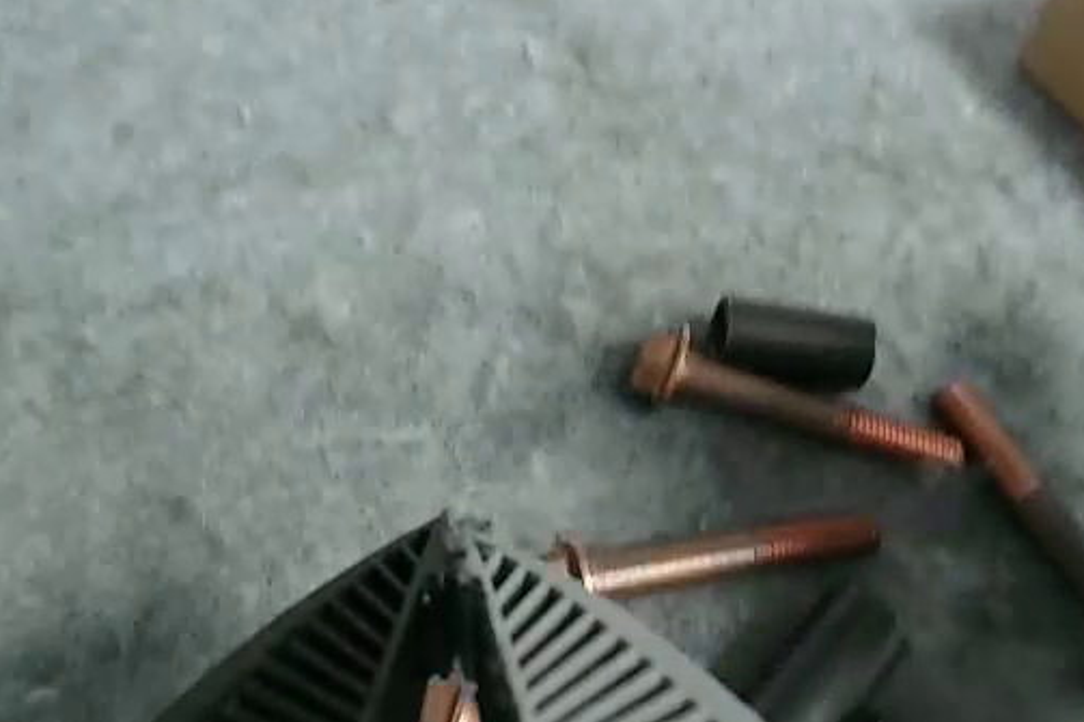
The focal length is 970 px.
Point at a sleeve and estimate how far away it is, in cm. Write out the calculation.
Location: (794, 341)
Opposite edges: (777, 380), (790, 306)
Apparent span = sqrt((790 - 777)^2 + (380 - 306)^2) = 75 px
Physical span ≈ 1.7 cm
Depth = focal length * physical span / apparent span = 970 * 1.7 / 75 = 22.0 cm
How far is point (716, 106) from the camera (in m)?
0.271
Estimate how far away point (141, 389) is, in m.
0.204
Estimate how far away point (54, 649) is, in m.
0.173
